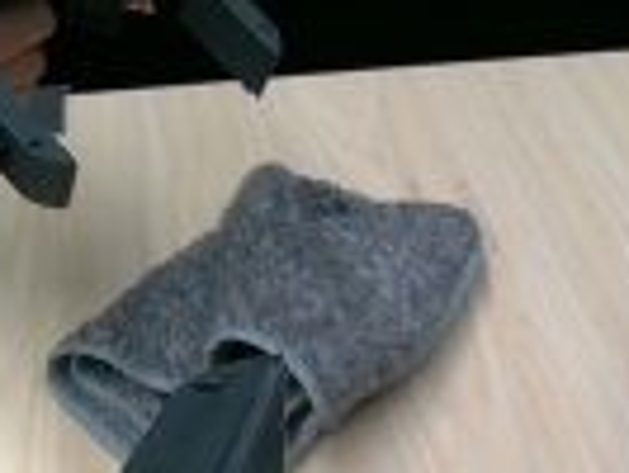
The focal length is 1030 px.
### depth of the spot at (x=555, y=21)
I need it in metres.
Somewhere near 1.197 m.

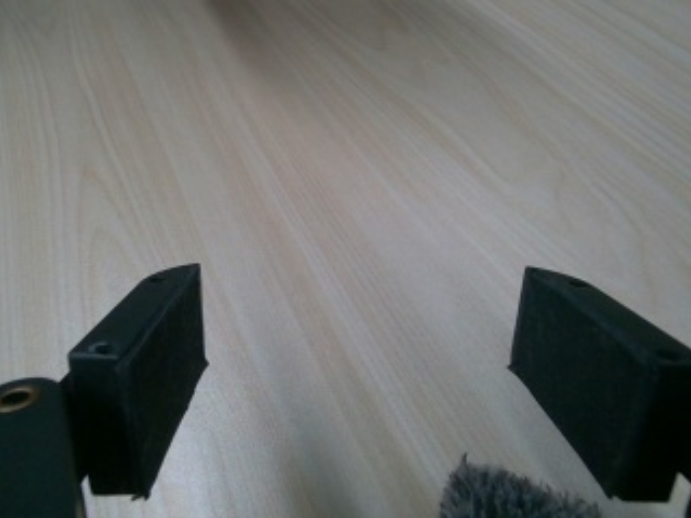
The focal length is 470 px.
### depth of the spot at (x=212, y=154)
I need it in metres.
Somewhere near 0.214 m.

